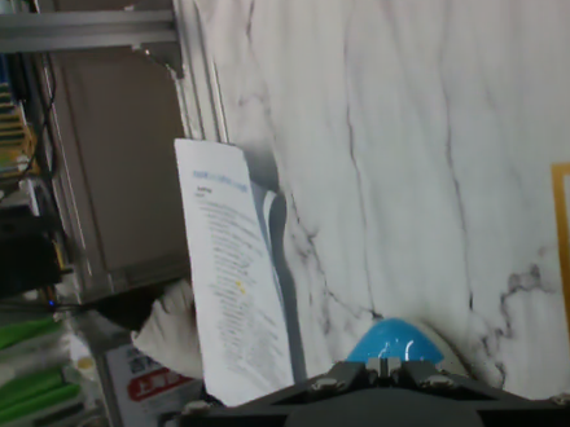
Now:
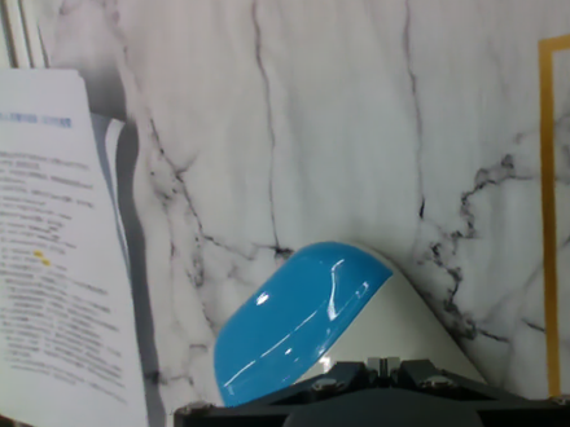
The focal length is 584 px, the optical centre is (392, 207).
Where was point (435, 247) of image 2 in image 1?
[484, 339]
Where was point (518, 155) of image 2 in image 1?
[542, 268]
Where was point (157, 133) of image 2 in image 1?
[295, 205]
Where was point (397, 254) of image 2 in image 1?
[454, 338]
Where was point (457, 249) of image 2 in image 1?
[500, 345]
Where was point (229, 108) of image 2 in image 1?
[338, 191]
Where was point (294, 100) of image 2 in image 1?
[377, 190]
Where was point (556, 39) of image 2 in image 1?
[566, 164]
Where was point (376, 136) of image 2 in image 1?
[434, 230]
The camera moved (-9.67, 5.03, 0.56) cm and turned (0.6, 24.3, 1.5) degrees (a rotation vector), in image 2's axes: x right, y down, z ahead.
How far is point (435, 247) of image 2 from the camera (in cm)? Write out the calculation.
Match in image 1: (484, 339)
Lens distortion: small
Without the rotation = (484, 339) rotated by (-0.6, -24.3, -1.5) degrees = (235, 349)
Shift in x = 235 − 435 = -200 px
Pixels from centre = 235 − 392 = -157 px
Depth = (focal length × move right − pixels from centre × move ahead) ÷ shift = (584 × (-9.67) − (-157) × 0.56) ÷ (-200) = (-5647.28 − (-87.92)) ÷ (-200) = -5559.36 ÷ (-200) = 27.8 cm
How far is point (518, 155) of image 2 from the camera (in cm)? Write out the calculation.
Match in image 1: (542, 268)
Lens distortion: small
Without the rotation = (542, 268) rotated by (-0.6, -24.3, -1.5) degrees = (292, 273)
Shift in x = 292 − 518 = -226 px
Pixels from centre = 292 − 392 = -100 px
Depth = (focal length × move right − pixels from centre × move ahead) ÷ shift = (584 × (-9.67) − (-100) × 0.56) ÷ (-226) = (-5647.28 − (-56)) ÷ (-226) = -5591.28 ÷ (-226) = 24.7 cm
